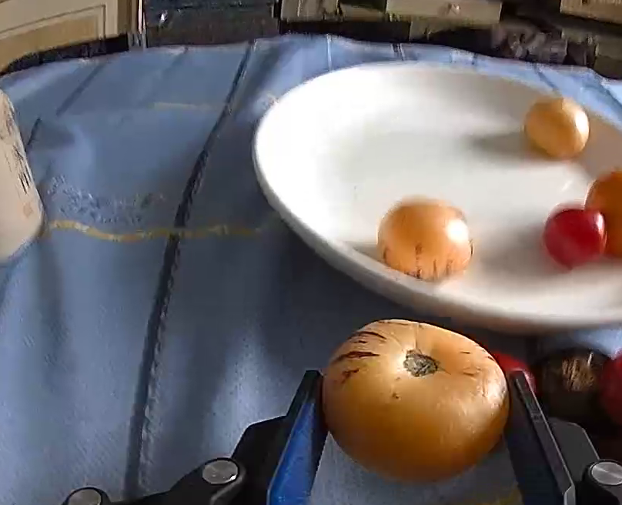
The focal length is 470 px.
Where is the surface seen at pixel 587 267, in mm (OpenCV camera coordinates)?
(137, 7, 208)

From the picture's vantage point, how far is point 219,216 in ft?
0.825

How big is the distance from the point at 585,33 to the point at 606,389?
4.767 ft

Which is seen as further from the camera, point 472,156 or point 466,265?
point 472,156

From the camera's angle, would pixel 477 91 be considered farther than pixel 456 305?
Yes

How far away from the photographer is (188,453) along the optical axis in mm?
152

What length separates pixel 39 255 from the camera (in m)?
0.228

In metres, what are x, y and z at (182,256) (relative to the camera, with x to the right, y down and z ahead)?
(-0.064, 0.002, 0.229)

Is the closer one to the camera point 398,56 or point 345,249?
point 345,249

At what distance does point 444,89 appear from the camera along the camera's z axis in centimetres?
33.3

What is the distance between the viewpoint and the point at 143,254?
230 millimetres

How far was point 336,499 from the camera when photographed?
14.0cm

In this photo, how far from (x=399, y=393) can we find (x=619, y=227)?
17.1 cm

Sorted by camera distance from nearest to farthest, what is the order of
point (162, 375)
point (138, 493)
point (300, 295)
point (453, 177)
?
point (138, 493)
point (162, 375)
point (300, 295)
point (453, 177)

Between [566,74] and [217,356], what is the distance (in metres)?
0.507

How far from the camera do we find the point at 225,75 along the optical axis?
0.416m

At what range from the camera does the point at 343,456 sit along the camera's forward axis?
0.153m

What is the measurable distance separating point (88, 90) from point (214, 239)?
28.3 centimetres

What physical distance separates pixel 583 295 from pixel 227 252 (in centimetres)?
17.2

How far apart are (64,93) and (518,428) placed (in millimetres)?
472

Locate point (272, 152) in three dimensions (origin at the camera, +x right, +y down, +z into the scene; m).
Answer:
(-0.021, -0.050, 0.237)

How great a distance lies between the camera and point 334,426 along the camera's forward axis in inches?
4.28

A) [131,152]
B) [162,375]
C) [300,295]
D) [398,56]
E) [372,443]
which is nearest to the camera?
[372,443]
